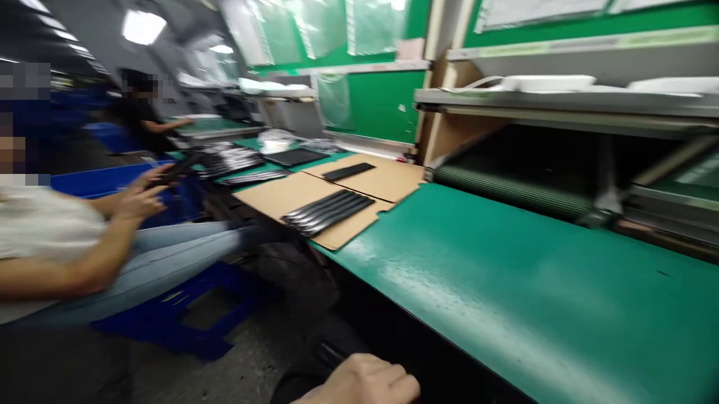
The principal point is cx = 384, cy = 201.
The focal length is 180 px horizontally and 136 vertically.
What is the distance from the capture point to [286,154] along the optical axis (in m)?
1.209

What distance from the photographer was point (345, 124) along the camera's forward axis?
0.900 metres

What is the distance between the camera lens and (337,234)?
17.02 inches

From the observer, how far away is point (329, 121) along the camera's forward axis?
949 mm

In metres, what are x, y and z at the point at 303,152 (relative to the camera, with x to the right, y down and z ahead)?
(-0.570, -0.459, 1.255)

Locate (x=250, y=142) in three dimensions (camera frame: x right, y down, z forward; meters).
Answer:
(-0.798, -0.469, 1.064)

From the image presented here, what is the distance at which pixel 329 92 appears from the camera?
81.3 cm

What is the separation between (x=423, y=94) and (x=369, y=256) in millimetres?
570

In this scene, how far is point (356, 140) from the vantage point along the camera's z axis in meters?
0.948

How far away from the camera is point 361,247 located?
1.338 feet

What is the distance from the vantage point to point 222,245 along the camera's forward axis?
692 millimetres

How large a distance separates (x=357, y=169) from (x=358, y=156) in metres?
0.178

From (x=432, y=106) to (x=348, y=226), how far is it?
1.631ft

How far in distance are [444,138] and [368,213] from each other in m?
0.498

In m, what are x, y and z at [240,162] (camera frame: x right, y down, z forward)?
(-0.708, -0.254, 0.876)

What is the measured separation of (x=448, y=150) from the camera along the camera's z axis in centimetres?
71.7
